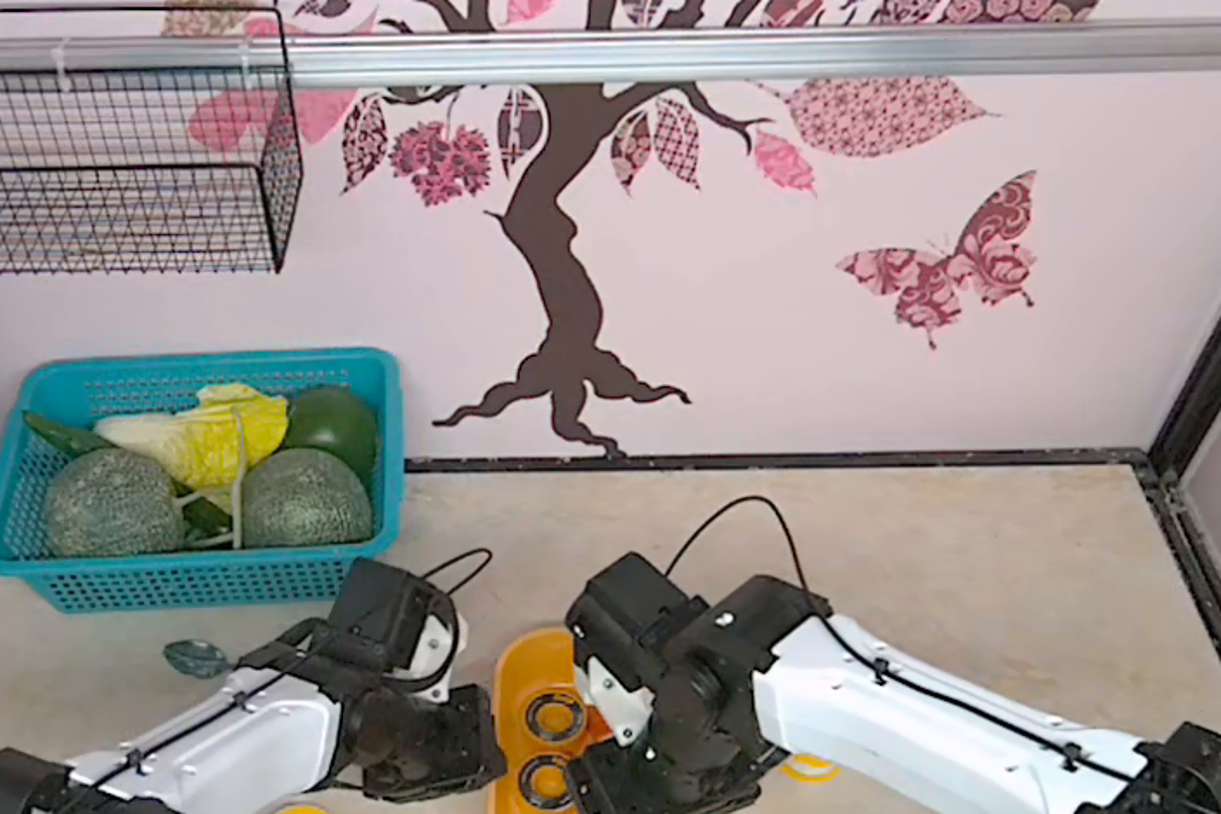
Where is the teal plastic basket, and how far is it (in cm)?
(23, 558), 108.7 cm
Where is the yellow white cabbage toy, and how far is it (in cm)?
(206, 447), 113.1 cm
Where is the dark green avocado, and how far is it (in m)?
(336, 418), 1.158 m
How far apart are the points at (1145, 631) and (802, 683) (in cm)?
65.1
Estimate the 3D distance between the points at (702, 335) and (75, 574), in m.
0.606
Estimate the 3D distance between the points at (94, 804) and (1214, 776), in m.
0.463
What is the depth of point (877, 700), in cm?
59.2
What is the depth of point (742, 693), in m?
0.641
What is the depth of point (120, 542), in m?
1.045
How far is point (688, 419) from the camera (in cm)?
124.3
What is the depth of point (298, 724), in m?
0.660
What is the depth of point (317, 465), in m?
1.075
